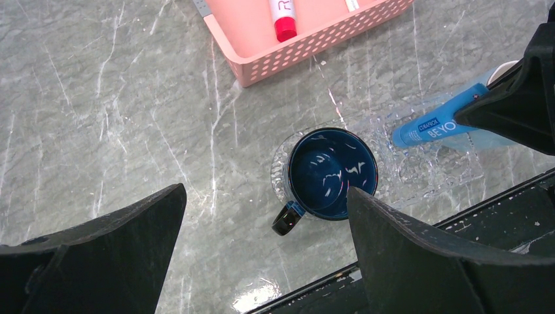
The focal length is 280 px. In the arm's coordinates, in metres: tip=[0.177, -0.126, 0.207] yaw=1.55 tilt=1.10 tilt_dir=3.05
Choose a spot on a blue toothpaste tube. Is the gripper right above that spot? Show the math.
Blue toothpaste tube: at (434, 125)
Spot straight below the gripper: (248, 205)
Gap right in the image ≈ 0.181 m
Gap up in the image ≈ 0.080 m
Image right, in the arm's axes = (cos(yaw), sin(yaw)) = (cos(1.55), sin(1.55)) = (0.021, 1.000)
Image up, in the arm's axes = (-sin(yaw), cos(yaw)) = (-1.000, 0.021)
Move = gap right * image right + gap up * image up = 0.181 * (0.021, 1.000) + 0.080 * (-1.000, 0.021) = (-0.076, 0.183) m
Target = tip + move = (0.177, -0.126) + (-0.076, 0.183) = (0.101, 0.057) m
Length of the move = sqrt((-0.076)^2 + 0.183^2) = 0.198 m
Lined up (within 0.02 m)? 0.198 >= 0.02, so no
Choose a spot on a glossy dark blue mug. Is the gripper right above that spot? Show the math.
Glossy dark blue mug: at (330, 166)
Spot straight below the gripper: (248, 205)
Gap right in the image ≈ 0.094 m
Gap up in the image ≈ 0.048 m
Image right, in the arm's axes = (cos(yaw), sin(yaw)) = (cos(1.55), sin(1.55)) = (0.021, 1.000)
Image up, in the arm's axes = (-sin(yaw), cos(yaw)) = (-1.000, 0.021)
Move = gap right * image right + gap up * image up = 0.094 * (0.021, 1.000) + 0.048 * (-1.000, 0.021) = (-0.046, 0.095) m
Target = tip + move = (0.177, -0.126) + (-0.046, 0.095) = (0.131, -0.031) m
Length of the move = sqrt((-0.046)^2 + 0.095^2) = 0.106 m
Lined up (within 0.02 m)? 0.106 >= 0.02, so no
